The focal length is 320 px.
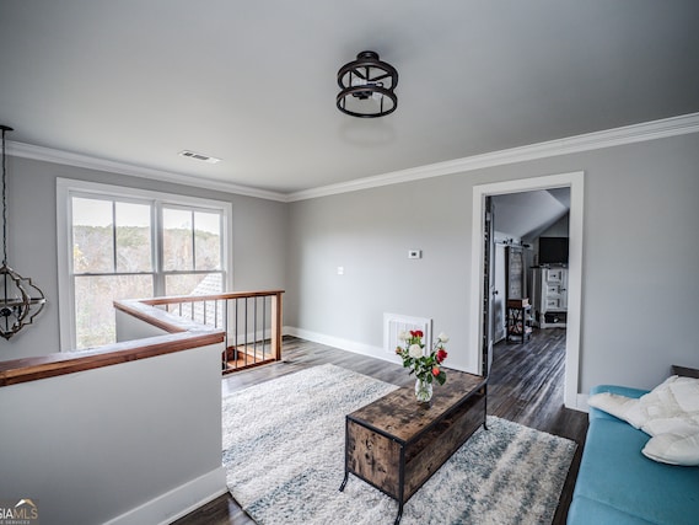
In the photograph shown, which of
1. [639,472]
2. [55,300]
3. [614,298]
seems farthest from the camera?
[55,300]

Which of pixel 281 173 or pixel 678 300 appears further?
pixel 281 173

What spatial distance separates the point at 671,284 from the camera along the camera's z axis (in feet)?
8.68

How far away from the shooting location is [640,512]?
1307 millimetres

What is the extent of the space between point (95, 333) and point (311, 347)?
2787 mm

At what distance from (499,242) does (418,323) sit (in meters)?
2.43

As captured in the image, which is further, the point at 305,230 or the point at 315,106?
the point at 305,230

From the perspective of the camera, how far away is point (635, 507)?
4.37 feet

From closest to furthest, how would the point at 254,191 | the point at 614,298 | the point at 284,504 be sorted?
the point at 284,504 < the point at 614,298 < the point at 254,191

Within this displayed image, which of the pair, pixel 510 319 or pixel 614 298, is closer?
pixel 614 298

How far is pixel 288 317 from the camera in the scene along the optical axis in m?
5.97

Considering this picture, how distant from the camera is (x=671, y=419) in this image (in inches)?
68.0

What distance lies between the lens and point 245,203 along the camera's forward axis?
17.5 ft

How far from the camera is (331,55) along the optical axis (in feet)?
5.97

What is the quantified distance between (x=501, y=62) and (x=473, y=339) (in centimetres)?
282

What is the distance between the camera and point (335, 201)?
5.18m

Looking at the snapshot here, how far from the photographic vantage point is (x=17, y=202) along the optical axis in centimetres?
337

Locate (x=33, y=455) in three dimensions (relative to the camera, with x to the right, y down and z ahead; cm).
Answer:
(-134, 82, 139)

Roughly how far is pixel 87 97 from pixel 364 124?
2057mm

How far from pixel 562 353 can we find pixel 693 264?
2.77m

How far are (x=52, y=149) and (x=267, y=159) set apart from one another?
2.24 metres

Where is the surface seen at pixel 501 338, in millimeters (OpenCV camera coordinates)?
(2765, 1379, 5771)

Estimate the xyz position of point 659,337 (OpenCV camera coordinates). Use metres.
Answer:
(2.64, 0.64, 2.69)
